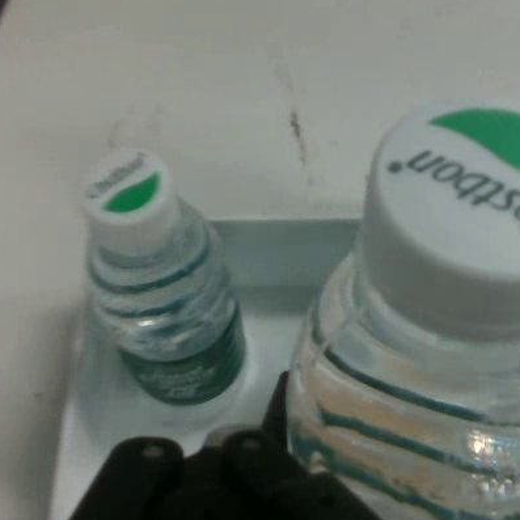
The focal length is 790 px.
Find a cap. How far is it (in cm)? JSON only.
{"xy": [131, 207], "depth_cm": 26.0}
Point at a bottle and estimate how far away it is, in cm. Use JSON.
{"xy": [164, 301], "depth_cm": 30.2}
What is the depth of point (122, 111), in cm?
52.3
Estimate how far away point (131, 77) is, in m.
0.536
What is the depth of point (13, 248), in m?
0.480
